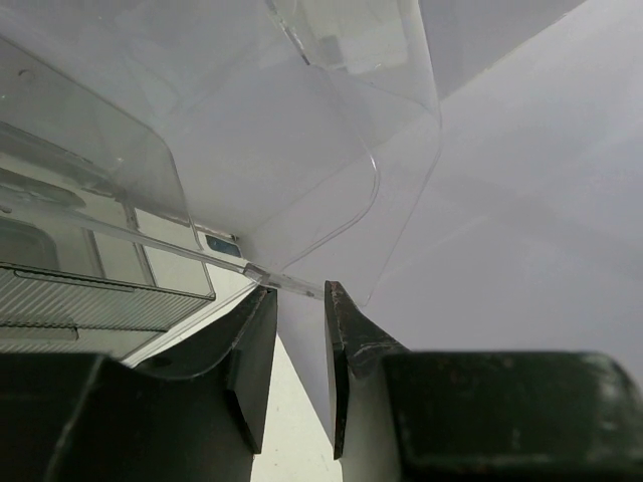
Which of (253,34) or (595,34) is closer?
(253,34)

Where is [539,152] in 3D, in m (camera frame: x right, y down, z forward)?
(0.397, -0.163, 0.689)

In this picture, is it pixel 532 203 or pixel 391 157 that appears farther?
pixel 391 157

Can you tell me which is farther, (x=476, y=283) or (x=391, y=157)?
(x=391, y=157)

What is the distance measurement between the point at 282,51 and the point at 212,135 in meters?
0.15

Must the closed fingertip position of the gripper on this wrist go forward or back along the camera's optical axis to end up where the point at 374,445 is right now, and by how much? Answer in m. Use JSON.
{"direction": "back", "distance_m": 0.096}

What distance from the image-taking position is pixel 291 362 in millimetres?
763

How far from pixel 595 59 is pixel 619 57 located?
1.32 inches

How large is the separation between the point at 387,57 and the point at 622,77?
1.368 feet

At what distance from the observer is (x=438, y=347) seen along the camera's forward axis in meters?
0.70

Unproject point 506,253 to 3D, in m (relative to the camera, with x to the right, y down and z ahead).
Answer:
(0.336, 0.015, 0.683)

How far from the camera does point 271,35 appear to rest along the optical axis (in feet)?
1.49

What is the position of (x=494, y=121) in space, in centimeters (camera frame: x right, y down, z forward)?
(33.6, -23.0, 72.8)

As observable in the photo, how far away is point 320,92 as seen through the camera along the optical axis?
584 millimetres

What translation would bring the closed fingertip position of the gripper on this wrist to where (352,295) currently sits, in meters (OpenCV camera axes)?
(0.080, 0.083, 0.627)

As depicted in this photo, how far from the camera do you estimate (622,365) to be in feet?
1.94

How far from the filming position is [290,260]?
2.744ft

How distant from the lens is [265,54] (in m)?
0.47

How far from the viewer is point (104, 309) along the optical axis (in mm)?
252

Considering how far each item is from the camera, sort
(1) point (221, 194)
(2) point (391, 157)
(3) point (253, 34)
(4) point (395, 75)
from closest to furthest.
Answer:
1. (3) point (253, 34)
2. (4) point (395, 75)
3. (1) point (221, 194)
4. (2) point (391, 157)

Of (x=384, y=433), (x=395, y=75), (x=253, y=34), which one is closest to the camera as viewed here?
(x=384, y=433)

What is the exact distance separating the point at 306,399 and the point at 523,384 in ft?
2.39

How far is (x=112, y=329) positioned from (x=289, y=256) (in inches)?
22.98

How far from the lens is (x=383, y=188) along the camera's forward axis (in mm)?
789

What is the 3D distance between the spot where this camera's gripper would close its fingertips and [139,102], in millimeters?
400

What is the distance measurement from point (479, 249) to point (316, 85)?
1.309ft

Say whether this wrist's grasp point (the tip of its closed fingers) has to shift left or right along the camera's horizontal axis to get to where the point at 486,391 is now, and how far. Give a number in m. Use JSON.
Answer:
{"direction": "right", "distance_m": 0.019}
